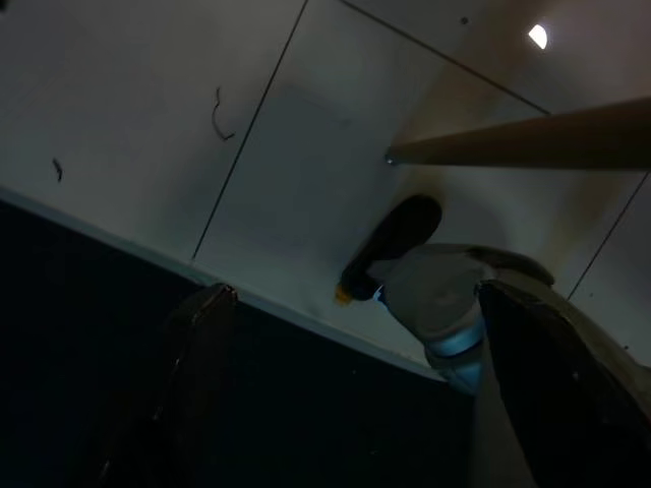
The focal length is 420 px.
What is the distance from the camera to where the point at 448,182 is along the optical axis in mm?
650

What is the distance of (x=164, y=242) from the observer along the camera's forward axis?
2.148ft

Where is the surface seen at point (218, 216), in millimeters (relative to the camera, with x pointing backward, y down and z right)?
(-654, -43, -175)

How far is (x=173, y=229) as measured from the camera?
65.4cm

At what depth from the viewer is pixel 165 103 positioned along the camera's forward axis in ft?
2.043

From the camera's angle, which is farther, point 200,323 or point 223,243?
point 223,243

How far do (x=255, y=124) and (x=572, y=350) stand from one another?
60.7cm

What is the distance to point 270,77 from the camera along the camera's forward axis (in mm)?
624

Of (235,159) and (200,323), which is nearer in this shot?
(200,323)

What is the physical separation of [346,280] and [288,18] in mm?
407

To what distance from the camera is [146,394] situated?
0.069 meters

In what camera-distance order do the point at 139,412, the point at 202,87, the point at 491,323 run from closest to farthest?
the point at 139,412
the point at 491,323
the point at 202,87

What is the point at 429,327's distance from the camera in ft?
1.022

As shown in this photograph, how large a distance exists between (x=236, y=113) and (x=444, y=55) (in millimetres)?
324

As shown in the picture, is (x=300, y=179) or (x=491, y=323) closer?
(x=491, y=323)

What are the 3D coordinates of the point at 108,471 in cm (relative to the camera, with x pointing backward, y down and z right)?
(-6.2, 3.4, -3.3)

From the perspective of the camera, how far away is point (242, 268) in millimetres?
666

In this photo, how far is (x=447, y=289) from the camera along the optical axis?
31.4 cm

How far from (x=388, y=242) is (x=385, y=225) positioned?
0.028 m

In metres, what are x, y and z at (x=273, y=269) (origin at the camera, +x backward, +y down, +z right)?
(-0.669, 0.043, -0.090)

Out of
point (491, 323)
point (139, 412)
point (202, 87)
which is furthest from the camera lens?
point (202, 87)

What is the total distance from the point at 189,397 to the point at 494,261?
0.904 ft

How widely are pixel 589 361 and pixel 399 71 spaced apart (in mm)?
624
